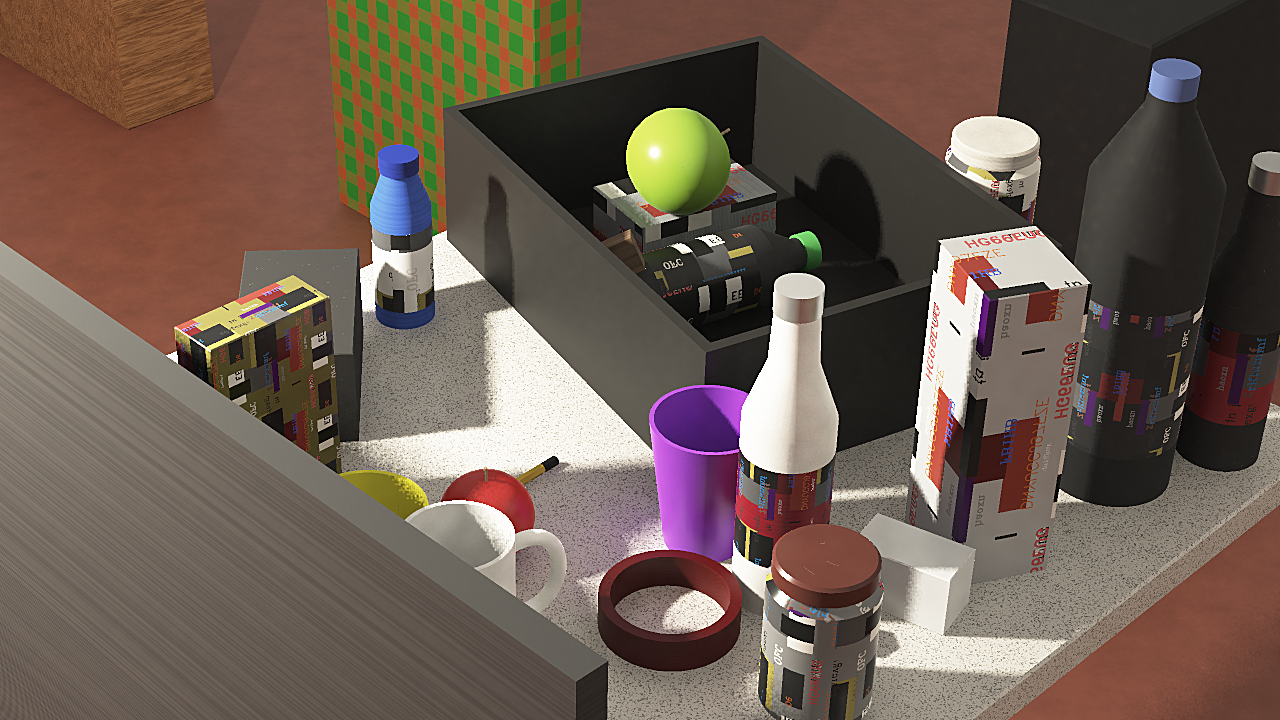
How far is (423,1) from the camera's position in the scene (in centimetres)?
331.9

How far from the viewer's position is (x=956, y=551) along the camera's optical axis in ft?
4.455

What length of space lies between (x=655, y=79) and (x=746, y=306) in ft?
0.799

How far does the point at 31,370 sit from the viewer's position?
124.4 cm

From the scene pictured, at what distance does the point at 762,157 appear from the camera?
73.11 inches

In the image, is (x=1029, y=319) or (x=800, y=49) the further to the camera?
(x=800, y=49)

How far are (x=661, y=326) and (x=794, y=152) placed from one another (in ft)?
1.321

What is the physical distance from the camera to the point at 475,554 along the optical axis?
1.325 meters

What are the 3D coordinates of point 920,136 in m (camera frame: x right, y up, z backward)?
(0.521, 0.415, -3.975)

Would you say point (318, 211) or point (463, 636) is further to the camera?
point (318, 211)

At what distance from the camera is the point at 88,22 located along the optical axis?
12.702 ft

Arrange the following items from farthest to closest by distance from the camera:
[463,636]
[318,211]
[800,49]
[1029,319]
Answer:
[800,49]
[318,211]
[1029,319]
[463,636]

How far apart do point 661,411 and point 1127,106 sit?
1.570m

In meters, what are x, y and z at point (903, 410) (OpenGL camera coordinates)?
(0.189, -0.036, -1.535)

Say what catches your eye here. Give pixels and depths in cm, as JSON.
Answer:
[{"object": "cup", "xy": [698, 475], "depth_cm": 136.3}]

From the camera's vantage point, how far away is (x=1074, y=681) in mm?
2723

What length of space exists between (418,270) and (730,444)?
323 mm

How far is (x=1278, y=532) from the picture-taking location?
299.2cm
